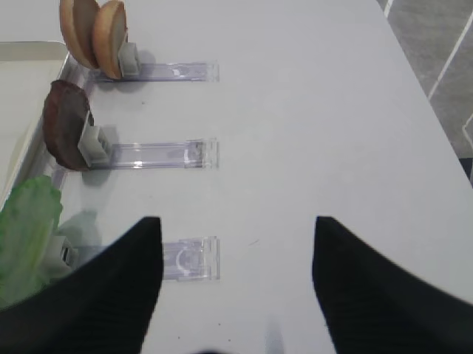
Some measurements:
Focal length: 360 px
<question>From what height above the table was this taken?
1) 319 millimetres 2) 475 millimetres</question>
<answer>1</answer>
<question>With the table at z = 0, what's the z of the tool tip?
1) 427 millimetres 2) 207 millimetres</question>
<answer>2</answer>
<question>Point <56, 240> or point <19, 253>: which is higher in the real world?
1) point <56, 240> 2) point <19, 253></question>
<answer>2</answer>
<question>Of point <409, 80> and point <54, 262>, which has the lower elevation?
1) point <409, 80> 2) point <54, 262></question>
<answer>1</answer>
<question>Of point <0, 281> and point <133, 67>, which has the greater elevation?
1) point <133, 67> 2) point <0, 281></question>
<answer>2</answer>
